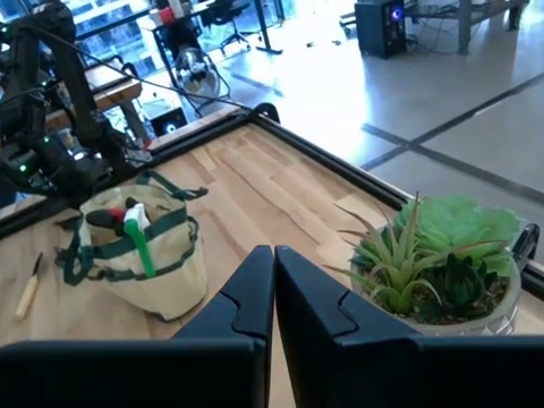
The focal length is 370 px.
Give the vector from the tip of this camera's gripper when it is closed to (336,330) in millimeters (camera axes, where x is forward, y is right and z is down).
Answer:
(-46, 9, 4)

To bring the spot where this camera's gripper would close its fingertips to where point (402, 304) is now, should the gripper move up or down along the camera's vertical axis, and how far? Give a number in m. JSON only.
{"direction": "down", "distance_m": 0.062}

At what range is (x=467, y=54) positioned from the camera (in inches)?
123.22

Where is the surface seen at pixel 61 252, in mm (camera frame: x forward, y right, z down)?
(703, -420, 96)

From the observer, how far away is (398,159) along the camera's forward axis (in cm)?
220.7

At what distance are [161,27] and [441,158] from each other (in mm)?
2847

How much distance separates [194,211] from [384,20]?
10.590 ft

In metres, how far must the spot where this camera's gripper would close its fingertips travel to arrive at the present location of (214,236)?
0.541

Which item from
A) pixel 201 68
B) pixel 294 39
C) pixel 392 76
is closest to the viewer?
pixel 392 76

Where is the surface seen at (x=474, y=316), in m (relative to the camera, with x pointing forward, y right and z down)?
(0.277, 0.146, 0.082)

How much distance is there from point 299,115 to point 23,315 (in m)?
2.682

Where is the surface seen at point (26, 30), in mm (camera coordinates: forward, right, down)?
(665, -471, -334)

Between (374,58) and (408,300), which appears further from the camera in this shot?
(374,58)

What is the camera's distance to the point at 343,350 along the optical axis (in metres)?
0.059

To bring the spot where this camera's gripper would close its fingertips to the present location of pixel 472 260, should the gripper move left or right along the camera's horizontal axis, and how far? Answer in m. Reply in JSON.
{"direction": "right", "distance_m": 0.143}

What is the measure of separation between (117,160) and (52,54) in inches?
10.40

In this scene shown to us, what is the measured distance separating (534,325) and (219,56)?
5198mm

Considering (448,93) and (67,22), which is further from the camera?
(448,93)

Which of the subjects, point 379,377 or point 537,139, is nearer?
point 379,377

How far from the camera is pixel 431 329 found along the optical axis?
27.9 centimetres

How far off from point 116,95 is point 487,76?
8.344 feet

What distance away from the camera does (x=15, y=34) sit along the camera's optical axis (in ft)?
2.159

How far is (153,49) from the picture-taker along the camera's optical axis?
3653mm

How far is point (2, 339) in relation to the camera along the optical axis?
55.3 cm

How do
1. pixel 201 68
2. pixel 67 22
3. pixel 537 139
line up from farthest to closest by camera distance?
1. pixel 201 68
2. pixel 537 139
3. pixel 67 22

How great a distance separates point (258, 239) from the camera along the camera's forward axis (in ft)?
1.978

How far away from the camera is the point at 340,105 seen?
9.730 feet
